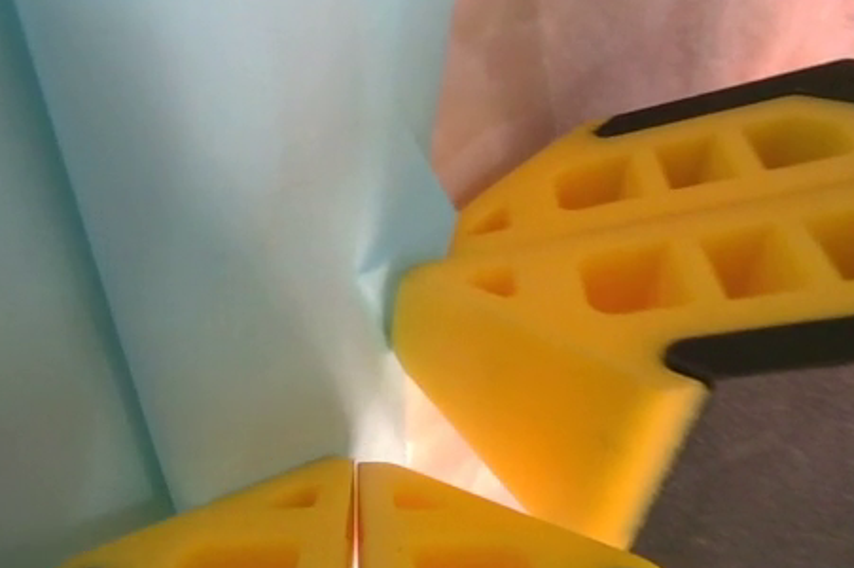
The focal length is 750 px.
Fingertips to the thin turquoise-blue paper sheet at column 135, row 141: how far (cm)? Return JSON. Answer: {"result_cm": 5.4}
